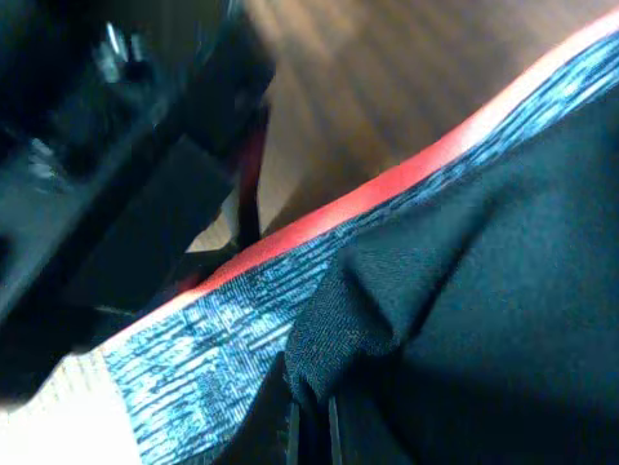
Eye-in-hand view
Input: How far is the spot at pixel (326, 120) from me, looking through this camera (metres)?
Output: 0.162 m
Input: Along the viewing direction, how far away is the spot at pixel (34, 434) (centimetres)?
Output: 16.3 cm
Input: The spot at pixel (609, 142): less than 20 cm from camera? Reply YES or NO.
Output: YES
